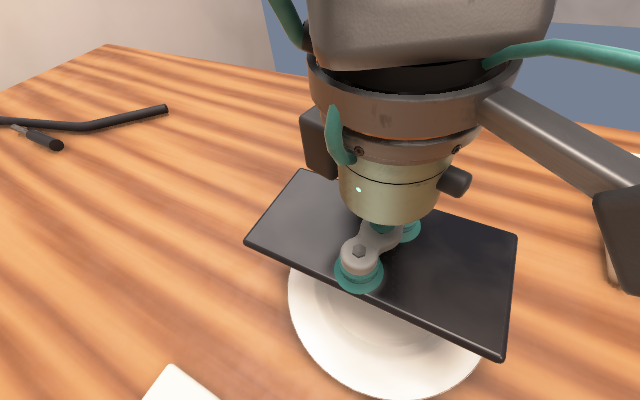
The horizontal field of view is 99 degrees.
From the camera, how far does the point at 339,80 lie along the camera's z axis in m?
0.090

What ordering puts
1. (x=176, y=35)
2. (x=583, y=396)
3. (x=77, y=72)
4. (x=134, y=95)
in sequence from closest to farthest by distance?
1. (x=583, y=396)
2. (x=134, y=95)
3. (x=77, y=72)
4. (x=176, y=35)

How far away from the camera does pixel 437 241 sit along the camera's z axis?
0.194m

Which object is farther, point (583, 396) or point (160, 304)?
point (160, 304)

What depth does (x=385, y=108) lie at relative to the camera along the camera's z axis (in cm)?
7.6

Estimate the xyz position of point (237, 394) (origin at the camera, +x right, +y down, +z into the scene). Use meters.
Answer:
(-0.065, 0.153, 0.218)

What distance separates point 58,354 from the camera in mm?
249

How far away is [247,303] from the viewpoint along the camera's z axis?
26.4cm

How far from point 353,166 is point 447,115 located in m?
0.045

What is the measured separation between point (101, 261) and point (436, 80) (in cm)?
37.6

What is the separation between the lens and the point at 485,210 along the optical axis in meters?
0.308

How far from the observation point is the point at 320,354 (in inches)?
8.66

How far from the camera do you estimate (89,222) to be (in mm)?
349

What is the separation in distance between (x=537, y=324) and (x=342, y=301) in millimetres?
162

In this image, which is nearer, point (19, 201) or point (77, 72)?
point (19, 201)

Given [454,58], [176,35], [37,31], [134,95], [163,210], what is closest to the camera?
[454,58]

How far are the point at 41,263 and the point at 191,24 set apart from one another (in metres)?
1.197

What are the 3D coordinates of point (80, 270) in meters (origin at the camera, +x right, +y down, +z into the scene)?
(-0.263, 0.077, 0.305)

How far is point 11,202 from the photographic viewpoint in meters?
0.387

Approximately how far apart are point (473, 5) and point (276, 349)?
0.832 feet

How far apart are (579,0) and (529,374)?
3.349 metres

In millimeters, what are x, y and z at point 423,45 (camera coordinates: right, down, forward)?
(27, -40, 72)

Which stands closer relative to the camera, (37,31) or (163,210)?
(163,210)
